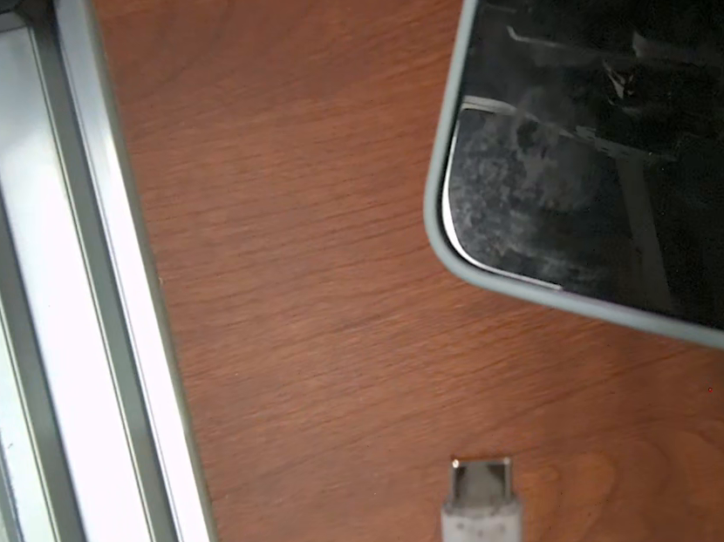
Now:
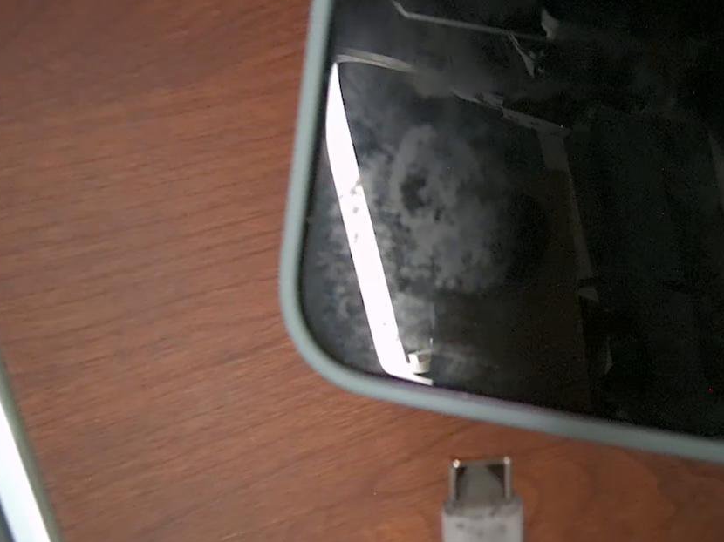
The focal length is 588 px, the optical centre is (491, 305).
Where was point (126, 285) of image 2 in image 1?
[266, 261]
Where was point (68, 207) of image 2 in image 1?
[226, 196]
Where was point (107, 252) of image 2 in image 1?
[254, 233]
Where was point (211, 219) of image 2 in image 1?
[337, 207]
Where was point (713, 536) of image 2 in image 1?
out of view
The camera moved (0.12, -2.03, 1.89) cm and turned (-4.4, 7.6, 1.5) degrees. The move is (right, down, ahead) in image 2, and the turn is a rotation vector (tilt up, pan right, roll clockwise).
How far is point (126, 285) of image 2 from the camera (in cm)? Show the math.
Same point in image 1: (266, 261)
Lens distortion: small
With the camera's turn undone = (266, 261) rotated by (4.4, -7.6, -1.5) degrees = (167, 218)
Parallax in y = 218 − 285 = -67 px
Pixels from centre = 218 − 305 = -87 px
Depth = (focal length × move down − pixels from centre × move ahead) / parallax = (588 × (-2.03) − (-87) × 1.89) / (-67) = (-1193.64 − (-164.43)) / (-67) = -1029.21 / (-67) = 15.4 cm
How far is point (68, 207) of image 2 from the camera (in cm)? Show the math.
Same point in image 1: (226, 196)
Lens distortion: small, but non-square pixels can throw off triangulation
Depth by eye ≈ 15.7 cm
